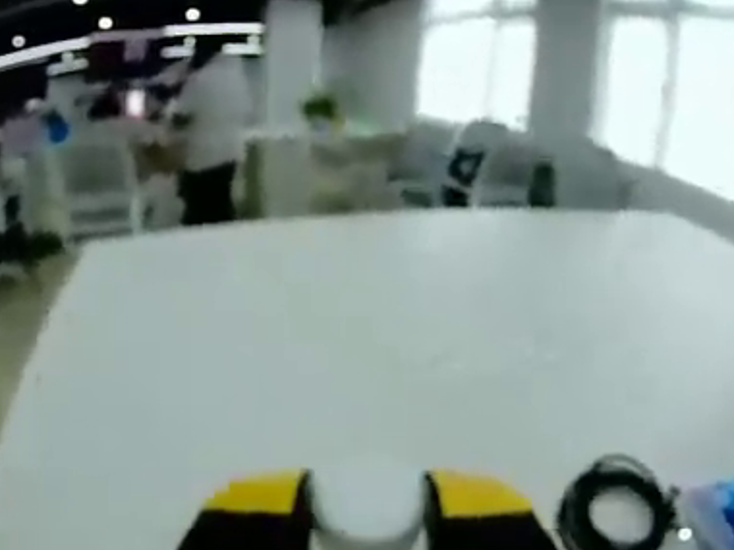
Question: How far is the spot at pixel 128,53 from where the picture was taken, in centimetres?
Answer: 218.4 centimetres

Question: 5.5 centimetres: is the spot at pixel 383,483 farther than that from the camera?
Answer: Yes

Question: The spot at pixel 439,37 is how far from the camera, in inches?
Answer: 151.0 inches

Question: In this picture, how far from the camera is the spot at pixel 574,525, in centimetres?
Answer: 23.8 centimetres

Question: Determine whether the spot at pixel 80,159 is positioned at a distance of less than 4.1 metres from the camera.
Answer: Yes

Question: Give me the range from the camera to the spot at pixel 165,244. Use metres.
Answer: 0.736 metres

